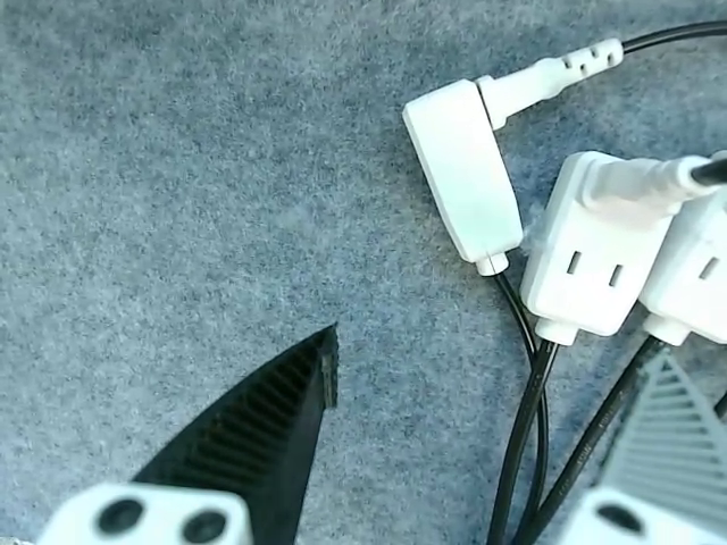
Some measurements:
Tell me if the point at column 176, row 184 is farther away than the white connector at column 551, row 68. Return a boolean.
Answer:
True
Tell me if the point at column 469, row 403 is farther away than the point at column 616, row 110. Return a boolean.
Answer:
True
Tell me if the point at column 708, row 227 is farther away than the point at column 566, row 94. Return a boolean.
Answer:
False
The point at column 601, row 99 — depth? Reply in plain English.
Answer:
0.167 m, roughly.
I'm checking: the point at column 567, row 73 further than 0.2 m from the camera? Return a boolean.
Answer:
False
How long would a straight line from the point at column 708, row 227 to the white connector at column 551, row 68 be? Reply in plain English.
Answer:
It's about 0.064 m.
